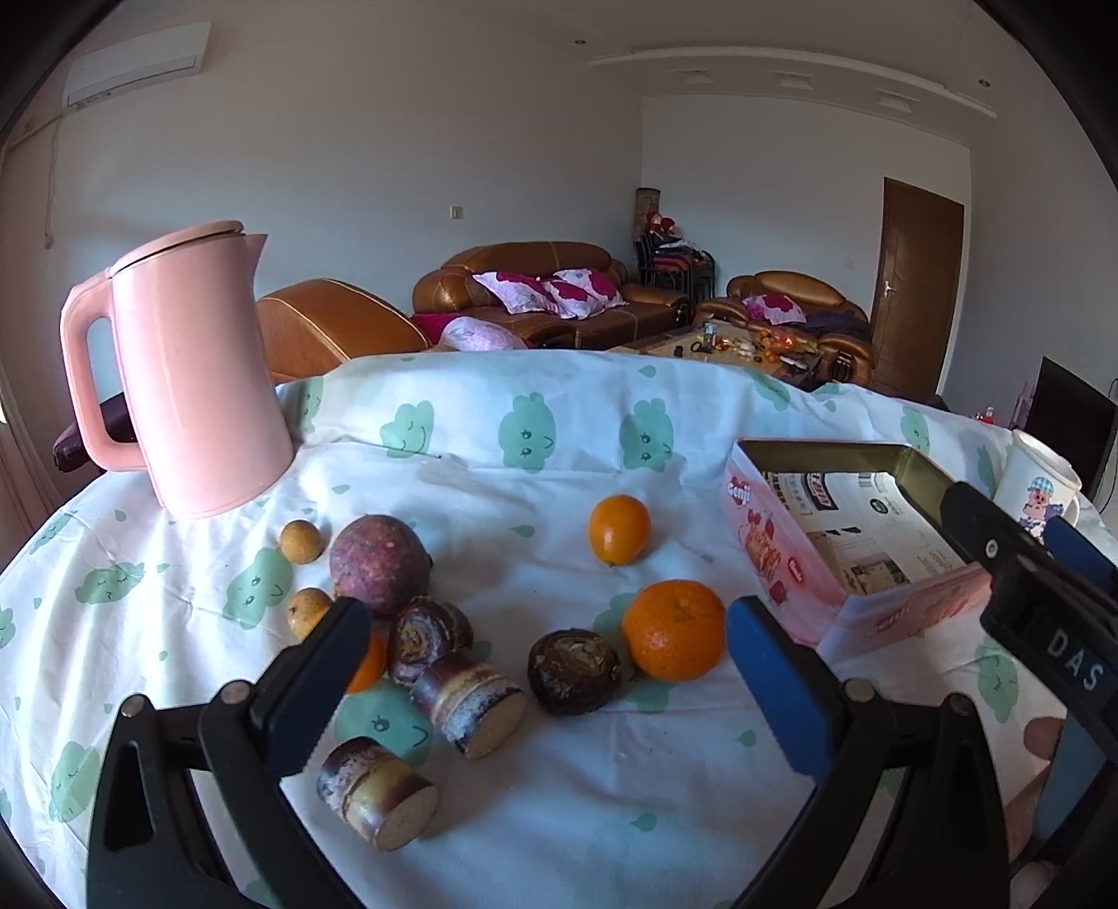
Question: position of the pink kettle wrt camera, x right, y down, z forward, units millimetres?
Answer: (-234, -34, 262)

